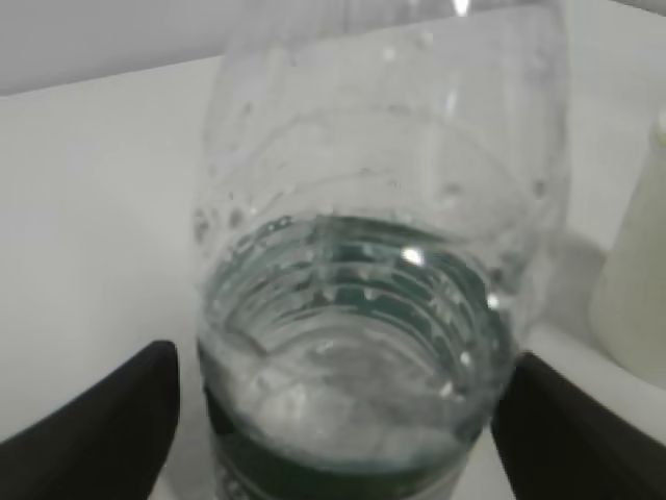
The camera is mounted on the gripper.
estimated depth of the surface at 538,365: 10.7 cm.
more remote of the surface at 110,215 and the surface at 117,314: The surface at 110,215.
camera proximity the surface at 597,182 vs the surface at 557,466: The surface at 557,466.
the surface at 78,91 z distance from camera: 32.2 cm.
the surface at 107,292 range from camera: 19.9 cm.
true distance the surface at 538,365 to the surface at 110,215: 19.8 cm.
